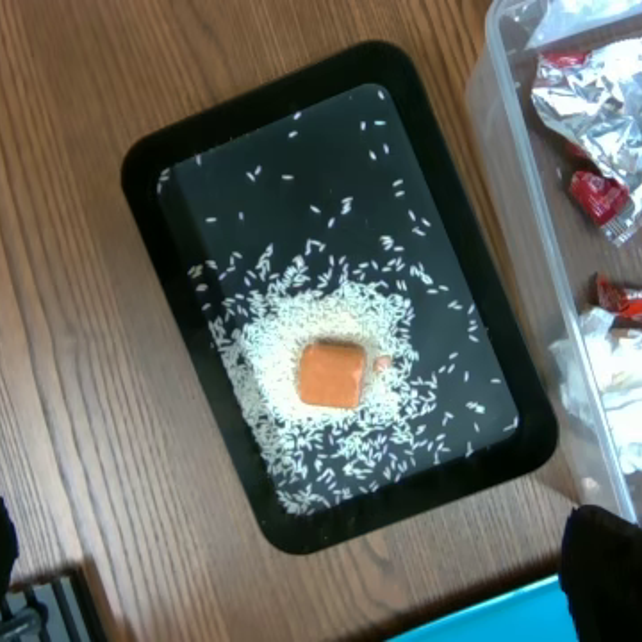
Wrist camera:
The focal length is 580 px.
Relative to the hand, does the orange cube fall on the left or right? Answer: I'd say right.
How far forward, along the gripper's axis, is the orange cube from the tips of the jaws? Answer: Approx. 23.7cm.
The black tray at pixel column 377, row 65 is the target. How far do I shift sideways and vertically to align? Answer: 5.6cm right and 5.8cm up in the gripper frame.
